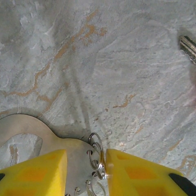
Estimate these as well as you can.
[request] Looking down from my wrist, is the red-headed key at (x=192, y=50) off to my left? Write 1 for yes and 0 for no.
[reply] 0
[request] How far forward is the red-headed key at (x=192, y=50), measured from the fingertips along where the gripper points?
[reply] Still 2.7 centimetres.
